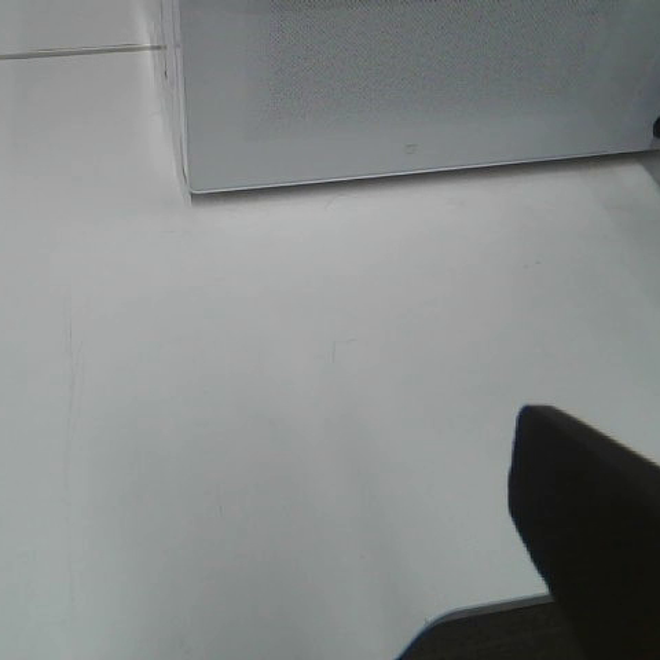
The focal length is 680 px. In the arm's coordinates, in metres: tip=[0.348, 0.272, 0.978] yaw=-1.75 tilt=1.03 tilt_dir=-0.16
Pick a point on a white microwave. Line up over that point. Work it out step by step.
White microwave: at (292, 90)
Spot straight below the gripper: below the picture
Gap right in the picture ≈ 0.032 m
Gap up in the picture ≈ 0.351 m
Picture right, in the arm's axes = (cos(yaw), sin(yaw)) = (cos(-1.75), sin(-1.75)) = (-0.178, -0.984)
Picture up, in the arm's axes = (-sin(yaw), cos(yaw)) = (0.984, -0.178)
Move = gap right * picture right + gap up * picture up = 0.032 * (-0.178, -0.984) + 0.351 * (0.984, -0.178) = (0.340, -0.094) m
Goal = tip + move = (0.348, 0.272) + (0.340, -0.094) = (0.688, 0.178) m
Length of the move = sqrt(0.340^2 + (-0.094)^2) = 0.353 m
Already lined up (within 0.02 m)? 0.353 >= 0.02, so no
